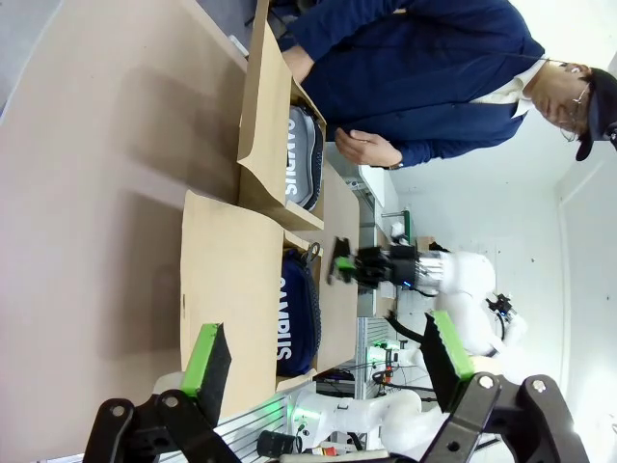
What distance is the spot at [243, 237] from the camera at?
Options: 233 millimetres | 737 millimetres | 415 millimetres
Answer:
415 millimetres
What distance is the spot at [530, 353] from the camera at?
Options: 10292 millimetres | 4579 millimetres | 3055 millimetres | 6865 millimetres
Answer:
3055 millimetres
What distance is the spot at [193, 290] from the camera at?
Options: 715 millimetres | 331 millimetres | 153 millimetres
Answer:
331 millimetres
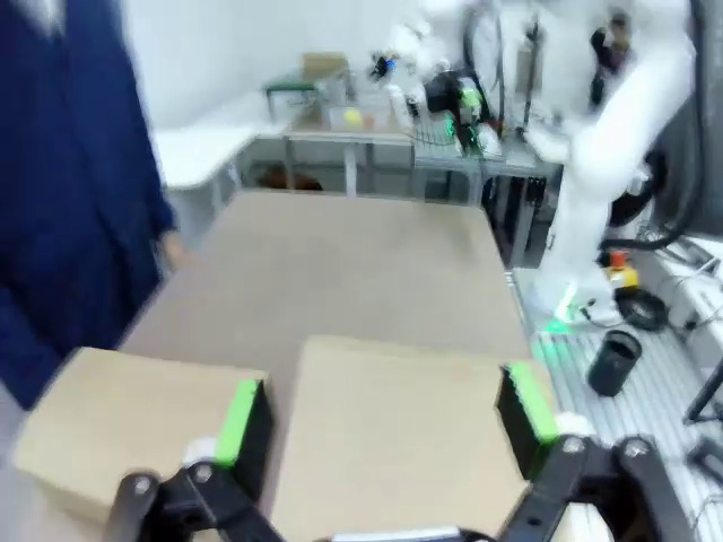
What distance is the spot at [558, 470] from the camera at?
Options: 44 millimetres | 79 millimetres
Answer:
79 millimetres
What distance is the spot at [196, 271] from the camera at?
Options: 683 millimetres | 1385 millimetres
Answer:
683 millimetres
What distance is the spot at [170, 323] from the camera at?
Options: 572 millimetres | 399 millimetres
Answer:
572 millimetres
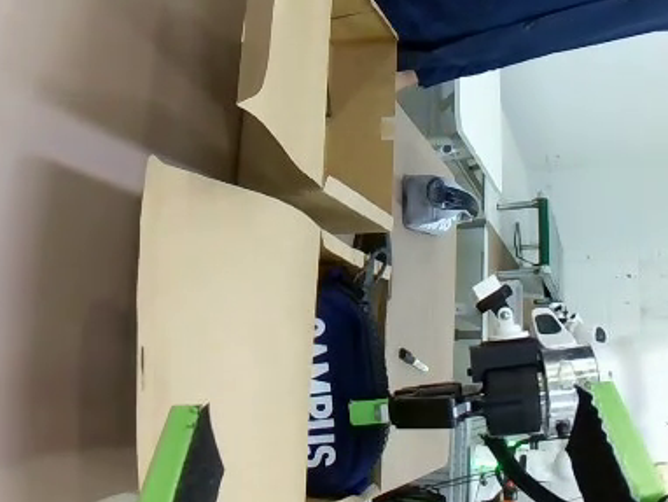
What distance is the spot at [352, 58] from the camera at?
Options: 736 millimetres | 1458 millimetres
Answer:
736 millimetres
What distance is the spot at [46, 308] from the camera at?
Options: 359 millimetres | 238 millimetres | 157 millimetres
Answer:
359 millimetres
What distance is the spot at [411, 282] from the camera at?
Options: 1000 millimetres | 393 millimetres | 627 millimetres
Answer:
1000 millimetres
